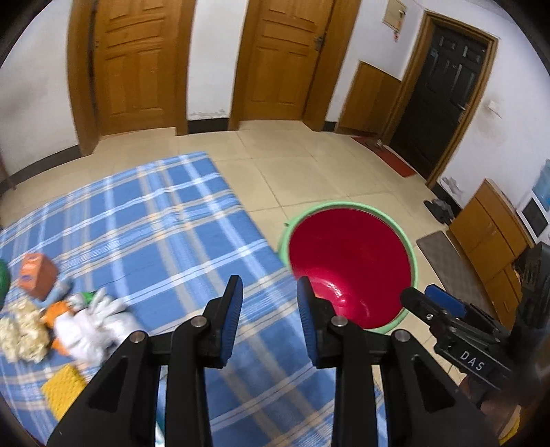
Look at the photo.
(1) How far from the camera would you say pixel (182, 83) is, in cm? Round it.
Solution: Somewhere near 118 centimetres.
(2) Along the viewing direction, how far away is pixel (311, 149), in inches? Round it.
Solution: Approximately 66 inches.
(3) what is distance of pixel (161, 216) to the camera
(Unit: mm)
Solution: About 260 millimetres from the camera.
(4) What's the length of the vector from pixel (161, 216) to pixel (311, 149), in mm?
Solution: I'd say 1641 millimetres.
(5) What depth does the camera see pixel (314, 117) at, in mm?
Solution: Maybe 1959 millimetres.
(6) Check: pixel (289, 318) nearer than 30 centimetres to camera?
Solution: Yes
